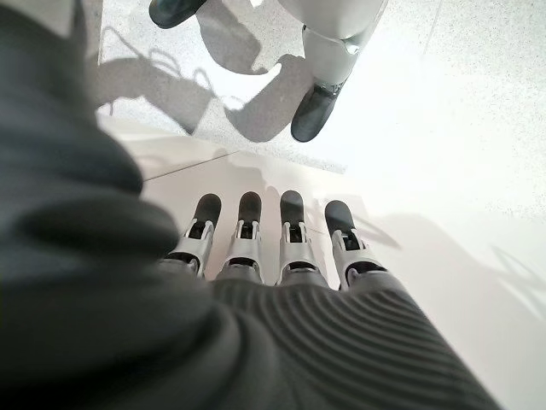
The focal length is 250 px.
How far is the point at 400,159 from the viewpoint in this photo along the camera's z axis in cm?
53.3

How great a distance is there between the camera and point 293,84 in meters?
0.503

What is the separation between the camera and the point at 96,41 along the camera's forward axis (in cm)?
52.3

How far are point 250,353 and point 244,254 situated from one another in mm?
42

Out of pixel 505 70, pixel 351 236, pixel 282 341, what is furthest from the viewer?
pixel 505 70

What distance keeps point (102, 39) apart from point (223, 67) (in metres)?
0.263

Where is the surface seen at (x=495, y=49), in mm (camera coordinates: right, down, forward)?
(454, -289, 447)

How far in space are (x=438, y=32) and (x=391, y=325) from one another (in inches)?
24.38

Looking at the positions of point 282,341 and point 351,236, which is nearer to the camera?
point 282,341

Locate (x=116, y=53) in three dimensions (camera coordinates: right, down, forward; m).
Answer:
(-0.281, -0.321, 0.525)

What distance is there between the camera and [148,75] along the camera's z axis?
20.87 inches

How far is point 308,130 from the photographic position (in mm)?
512

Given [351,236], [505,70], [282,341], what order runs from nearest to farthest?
[282,341] < [351,236] < [505,70]

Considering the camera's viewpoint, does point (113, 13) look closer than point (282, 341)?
No

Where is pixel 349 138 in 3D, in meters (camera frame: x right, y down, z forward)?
(0.211, -0.144, 0.535)

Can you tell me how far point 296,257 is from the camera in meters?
0.093

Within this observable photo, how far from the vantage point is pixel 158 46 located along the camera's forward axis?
1.687 feet

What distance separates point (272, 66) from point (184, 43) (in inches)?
7.27

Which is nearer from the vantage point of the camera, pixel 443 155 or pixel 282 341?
pixel 282 341

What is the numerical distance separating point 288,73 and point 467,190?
0.448m

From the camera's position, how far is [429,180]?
0.535m

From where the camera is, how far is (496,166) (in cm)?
50.1

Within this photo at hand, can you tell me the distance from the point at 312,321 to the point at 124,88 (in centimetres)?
62.5
